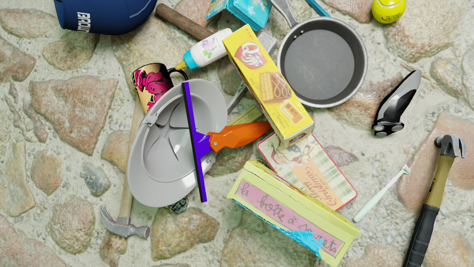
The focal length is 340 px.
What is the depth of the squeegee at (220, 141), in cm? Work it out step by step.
Edge pixels: (185, 81), (204, 202)
Actual size across the line of sight ≈ 25.0 cm
Size in the image = sqrt((204 - 185)^2 + (202 - 81)^2) = 122 px
Distance = focal length * actual size / size in the image = 340 * 25.0 / 122 = 69.7 cm
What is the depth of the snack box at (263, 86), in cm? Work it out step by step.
Edge pixels: (232, 33), (302, 138)
Actual size across the line of sight ≈ 24.7 cm
Size in the image = sqrt((302 - 232)^2 + (138 - 33)^2) = 126 px
Distance = focal length * actual size / size in the image = 340 * 24.7 / 126 = 66.7 cm
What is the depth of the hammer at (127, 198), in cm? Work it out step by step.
Edge pixels: (136, 96), (143, 238)
Actual size across the line of sight ≈ 32.5 cm
Size in the image = sqrt((143 - 136)^2 + (238 - 96)^2) = 142 px
Distance = focal length * actual size / size in the image = 340 * 32.5 / 142 = 77.8 cm
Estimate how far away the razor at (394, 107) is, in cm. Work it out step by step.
Edge pixels: (408, 74), (384, 137)
Actual size across the line of sight ≈ 13.7 cm
Size in the image = sqrt((408 - 384)^2 + (137 - 74)^2) = 67 px
Distance = focal length * actual size / size in the image = 340 * 13.7 / 67 = 69.5 cm
